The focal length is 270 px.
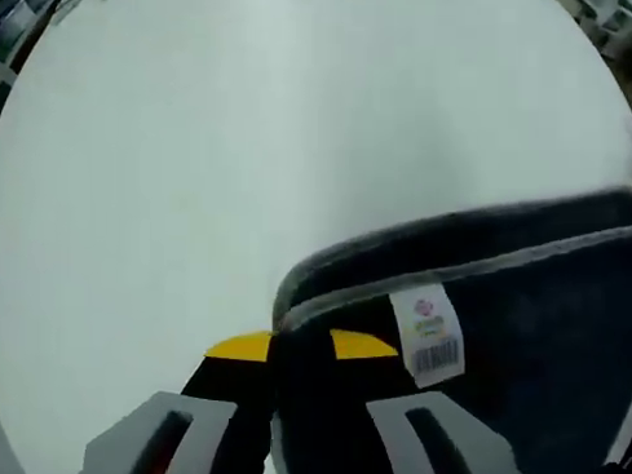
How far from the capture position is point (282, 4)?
183 mm

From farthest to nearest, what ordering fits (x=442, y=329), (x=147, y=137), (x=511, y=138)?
(x=147, y=137) → (x=511, y=138) → (x=442, y=329)

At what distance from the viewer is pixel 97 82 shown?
20.2cm

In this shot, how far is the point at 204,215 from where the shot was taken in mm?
160

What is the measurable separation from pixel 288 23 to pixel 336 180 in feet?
0.49

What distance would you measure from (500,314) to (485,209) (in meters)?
0.06

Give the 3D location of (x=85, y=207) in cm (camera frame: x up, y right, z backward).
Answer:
(2.1, -19.9, -17.5)

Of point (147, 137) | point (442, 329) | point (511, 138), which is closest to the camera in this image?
point (442, 329)

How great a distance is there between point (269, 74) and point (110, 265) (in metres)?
0.19

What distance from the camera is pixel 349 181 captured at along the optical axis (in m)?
0.15

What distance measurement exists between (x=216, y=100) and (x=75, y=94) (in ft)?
0.79

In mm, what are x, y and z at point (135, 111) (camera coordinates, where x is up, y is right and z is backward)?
(107, -157, -182)

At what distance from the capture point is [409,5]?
170mm

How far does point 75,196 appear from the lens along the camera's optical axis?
0.587ft

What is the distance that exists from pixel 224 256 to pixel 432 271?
0.377 ft

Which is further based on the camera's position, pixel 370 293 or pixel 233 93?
pixel 233 93

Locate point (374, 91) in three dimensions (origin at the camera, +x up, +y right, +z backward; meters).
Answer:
(0.095, 0.040, -0.160)

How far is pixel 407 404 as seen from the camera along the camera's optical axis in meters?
0.06

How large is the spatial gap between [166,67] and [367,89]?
182 mm

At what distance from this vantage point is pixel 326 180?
0.508 ft

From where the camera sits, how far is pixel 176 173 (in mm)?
167

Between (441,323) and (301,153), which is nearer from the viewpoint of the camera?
(441,323)
